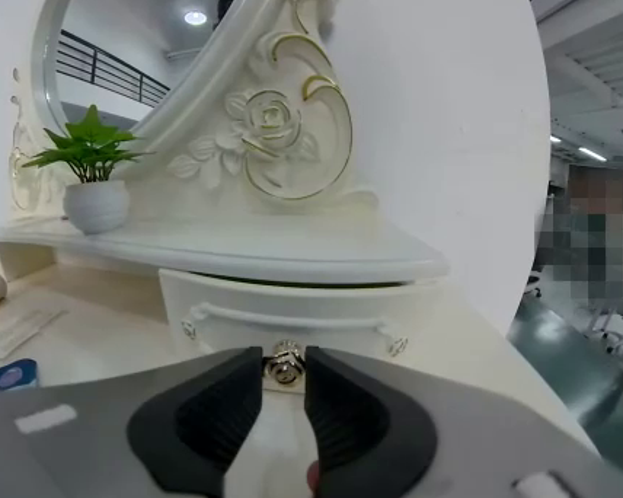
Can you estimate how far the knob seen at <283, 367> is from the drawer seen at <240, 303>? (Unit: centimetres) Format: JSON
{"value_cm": 4.3}
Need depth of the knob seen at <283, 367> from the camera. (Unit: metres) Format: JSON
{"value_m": 0.115}
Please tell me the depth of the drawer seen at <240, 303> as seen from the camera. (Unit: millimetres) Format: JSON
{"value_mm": 116}
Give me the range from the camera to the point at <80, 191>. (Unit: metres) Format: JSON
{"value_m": 0.115}
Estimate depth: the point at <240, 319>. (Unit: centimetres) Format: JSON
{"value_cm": 11.7}
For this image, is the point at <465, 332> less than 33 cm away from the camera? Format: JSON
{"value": true}
